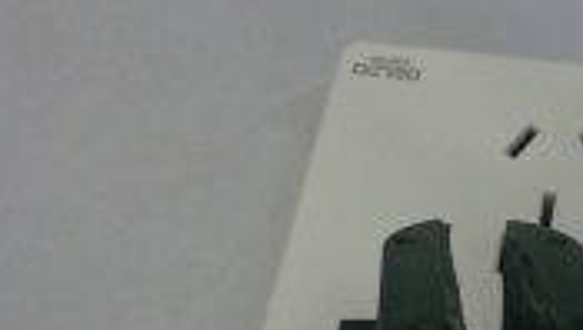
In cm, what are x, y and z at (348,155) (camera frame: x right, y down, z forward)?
(1.2, -0.2, 14.9)

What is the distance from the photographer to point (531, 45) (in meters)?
0.177

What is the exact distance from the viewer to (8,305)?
0.185 metres

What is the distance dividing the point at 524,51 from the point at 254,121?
0.070 meters

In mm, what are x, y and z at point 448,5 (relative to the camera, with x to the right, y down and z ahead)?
(41, -42, 189)

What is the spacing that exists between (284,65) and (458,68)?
0.186 ft

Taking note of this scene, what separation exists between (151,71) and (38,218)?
48 mm

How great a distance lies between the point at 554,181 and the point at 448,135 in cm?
2.4

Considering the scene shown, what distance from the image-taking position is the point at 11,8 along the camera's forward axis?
0.754 feet

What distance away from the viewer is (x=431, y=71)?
5.99 inches

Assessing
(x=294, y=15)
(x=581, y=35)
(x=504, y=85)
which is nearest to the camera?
(x=504, y=85)

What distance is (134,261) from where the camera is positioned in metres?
0.180

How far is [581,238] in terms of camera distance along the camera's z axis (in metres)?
0.127

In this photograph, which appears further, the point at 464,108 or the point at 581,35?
the point at 581,35

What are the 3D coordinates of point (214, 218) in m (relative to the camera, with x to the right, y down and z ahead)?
(-0.018, 0.013, 0.180)

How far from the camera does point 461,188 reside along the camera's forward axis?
13.8cm

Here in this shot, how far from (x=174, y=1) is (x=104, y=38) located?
2.2 centimetres

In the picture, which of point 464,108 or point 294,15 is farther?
point 294,15

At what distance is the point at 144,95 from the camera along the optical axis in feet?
0.663

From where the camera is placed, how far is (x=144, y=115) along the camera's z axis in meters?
0.199

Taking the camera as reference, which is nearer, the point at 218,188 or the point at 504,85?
the point at 504,85

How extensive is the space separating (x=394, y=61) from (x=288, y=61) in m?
0.045

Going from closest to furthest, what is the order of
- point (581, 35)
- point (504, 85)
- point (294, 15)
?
point (504, 85) < point (581, 35) < point (294, 15)
